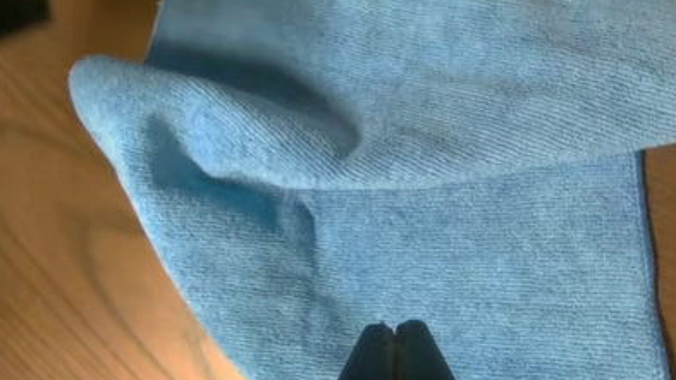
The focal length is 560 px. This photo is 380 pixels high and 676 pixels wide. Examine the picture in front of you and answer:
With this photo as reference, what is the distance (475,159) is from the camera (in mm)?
220

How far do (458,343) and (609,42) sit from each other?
141 millimetres

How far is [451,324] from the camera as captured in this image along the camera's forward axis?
244 millimetres

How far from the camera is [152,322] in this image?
12.45 inches

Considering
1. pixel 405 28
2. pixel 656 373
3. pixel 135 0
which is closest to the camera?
pixel 656 373

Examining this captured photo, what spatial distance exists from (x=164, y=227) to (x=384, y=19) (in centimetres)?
14.1

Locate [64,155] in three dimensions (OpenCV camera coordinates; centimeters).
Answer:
(-16.2, -2.1, 34.6)

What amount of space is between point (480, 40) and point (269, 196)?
125mm

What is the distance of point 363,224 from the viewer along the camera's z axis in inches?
10.35

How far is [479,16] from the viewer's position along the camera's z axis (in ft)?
0.775

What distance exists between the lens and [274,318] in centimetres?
26.2

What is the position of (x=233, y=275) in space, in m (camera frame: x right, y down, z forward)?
(-0.047, 0.039, 0.265)

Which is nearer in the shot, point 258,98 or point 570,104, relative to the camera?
point 570,104

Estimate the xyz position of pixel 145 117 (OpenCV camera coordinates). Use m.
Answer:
(-0.087, -0.033, 0.261)

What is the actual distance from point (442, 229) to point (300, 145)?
0.239 feet

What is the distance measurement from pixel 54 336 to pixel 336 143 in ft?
0.726

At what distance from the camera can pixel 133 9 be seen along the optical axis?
0.326 meters

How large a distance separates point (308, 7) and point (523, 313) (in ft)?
0.579

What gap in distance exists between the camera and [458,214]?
0.244m

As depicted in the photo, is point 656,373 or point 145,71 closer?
point 656,373

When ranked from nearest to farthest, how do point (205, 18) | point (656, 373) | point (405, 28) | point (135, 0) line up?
point (656, 373) → point (405, 28) → point (205, 18) → point (135, 0)

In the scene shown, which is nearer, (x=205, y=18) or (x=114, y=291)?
(x=205, y=18)

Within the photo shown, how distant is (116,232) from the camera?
328 millimetres
